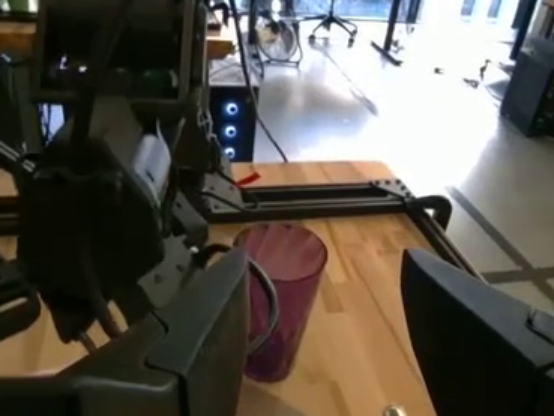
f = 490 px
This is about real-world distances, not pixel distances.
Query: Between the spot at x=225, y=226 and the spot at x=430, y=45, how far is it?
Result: Somewhere around 4.65 metres.
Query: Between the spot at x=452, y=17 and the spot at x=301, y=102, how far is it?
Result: Somewhere around 2.53 metres.
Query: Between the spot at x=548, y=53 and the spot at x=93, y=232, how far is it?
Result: Somewhere around 3.75 metres.
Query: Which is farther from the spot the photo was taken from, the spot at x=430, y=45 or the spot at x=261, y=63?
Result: The farther one is the spot at x=430, y=45.
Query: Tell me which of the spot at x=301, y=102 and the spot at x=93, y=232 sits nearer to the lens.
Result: Should be the spot at x=93, y=232.
